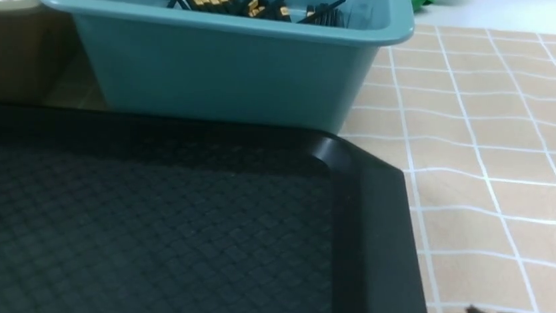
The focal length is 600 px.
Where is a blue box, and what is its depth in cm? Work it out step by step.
Position in the image: (220, 77)
Edges: (83, 42), (401, 42)
Span in pixels = 401 − 83 = 318 px
Physical span ≈ 20.2 cm
Distance = focal length × physical span / span in pixels = 600 × 20.2 / 318 = 38.1 cm
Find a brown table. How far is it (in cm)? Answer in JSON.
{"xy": [541, 171], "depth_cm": 42.2}
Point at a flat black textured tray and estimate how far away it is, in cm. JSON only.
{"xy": [87, 250], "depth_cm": 33.8}
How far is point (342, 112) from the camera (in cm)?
42.1
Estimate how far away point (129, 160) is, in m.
0.409
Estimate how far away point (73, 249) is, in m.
0.338
